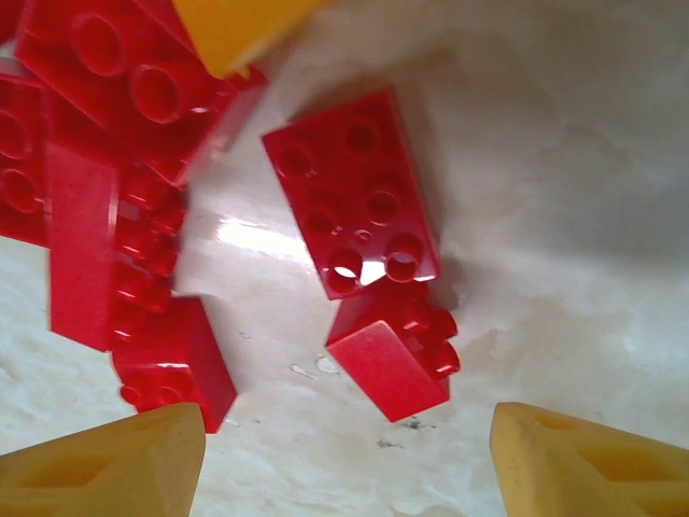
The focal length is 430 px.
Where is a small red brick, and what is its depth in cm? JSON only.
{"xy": [393, 361], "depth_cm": 10.9}
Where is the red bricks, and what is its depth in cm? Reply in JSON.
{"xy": [129, 162], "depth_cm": 10.3}
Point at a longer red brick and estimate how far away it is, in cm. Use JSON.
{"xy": [355, 205], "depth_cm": 10.2}
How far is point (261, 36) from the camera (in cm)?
7.6
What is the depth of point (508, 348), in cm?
13.7
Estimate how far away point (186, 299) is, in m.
0.153
